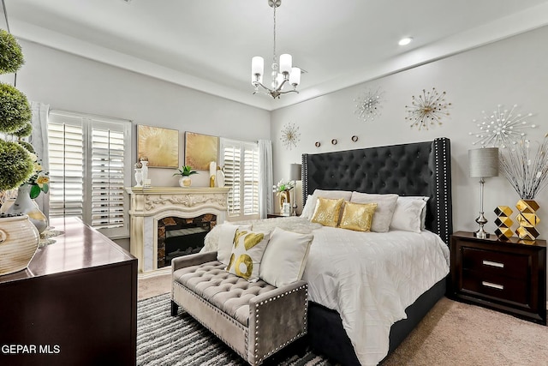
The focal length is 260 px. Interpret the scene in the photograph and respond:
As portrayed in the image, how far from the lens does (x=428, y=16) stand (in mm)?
2816

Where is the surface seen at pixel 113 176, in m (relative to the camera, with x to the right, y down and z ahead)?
(-2.19, -0.09, 3.60)

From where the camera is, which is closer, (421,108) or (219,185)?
(421,108)

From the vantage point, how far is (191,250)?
13.8ft

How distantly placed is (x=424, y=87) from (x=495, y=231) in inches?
76.9

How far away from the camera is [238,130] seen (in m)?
5.11

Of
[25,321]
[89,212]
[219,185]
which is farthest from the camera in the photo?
[219,185]

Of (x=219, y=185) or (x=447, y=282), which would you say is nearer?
(x=447, y=282)

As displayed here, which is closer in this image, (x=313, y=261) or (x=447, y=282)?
(x=313, y=261)

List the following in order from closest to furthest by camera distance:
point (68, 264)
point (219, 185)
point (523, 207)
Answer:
point (68, 264) → point (523, 207) → point (219, 185)

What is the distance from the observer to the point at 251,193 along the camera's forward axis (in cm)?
524

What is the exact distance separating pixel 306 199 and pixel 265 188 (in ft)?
3.42

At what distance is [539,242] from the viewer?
257 cm

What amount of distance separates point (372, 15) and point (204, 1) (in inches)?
68.2

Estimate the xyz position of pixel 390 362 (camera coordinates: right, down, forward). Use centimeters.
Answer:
(84, 129, 190)

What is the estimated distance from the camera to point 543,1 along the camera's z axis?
8.48 ft

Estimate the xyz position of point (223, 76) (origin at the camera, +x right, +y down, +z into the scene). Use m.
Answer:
(-0.85, -1.77, 4.39)

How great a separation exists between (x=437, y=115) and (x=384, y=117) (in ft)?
2.28

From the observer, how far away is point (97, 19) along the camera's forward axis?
9.37ft

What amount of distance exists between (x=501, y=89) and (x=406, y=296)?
2.60 m

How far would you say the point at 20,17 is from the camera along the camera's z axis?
284 centimetres

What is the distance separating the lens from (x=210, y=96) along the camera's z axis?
4664mm

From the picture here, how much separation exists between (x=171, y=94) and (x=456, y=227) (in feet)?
14.5
